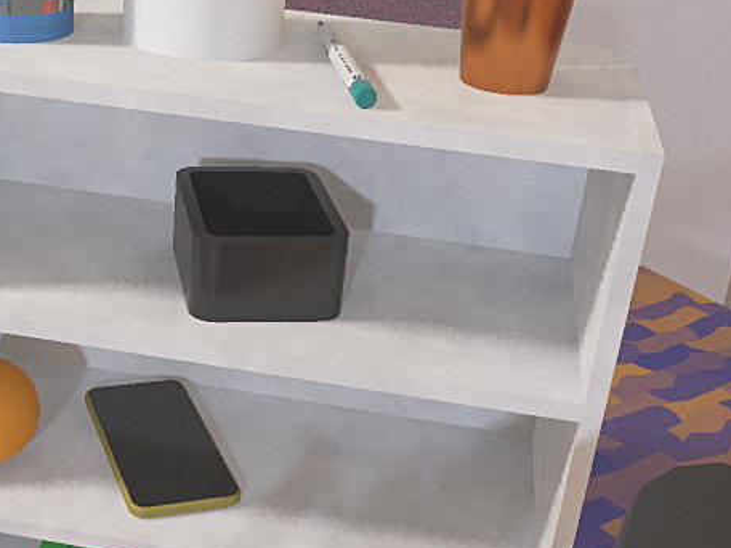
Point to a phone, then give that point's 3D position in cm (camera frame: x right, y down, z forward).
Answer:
[161,449], at (-13.0, 11.2, 79.2)

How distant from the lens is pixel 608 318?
62.8 centimetres

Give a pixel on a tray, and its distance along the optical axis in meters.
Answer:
(258, 265), 0.676 meters

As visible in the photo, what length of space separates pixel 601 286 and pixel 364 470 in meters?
0.235

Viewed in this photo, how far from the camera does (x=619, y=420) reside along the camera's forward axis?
1202 mm

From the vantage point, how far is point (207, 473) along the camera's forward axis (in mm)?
774

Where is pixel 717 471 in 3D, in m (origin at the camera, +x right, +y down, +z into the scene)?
(0.127, 0.072, 0.468)

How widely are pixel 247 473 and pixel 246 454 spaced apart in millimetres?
22

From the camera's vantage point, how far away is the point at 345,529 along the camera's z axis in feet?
2.471

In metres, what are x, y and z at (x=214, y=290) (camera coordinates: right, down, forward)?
(-0.082, 0.009, 0.676)

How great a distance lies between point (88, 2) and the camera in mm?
746

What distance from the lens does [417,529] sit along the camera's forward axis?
0.762 meters

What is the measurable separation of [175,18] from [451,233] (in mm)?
253

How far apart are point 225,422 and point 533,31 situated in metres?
0.351

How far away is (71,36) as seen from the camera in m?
0.676

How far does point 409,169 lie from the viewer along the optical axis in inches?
31.71
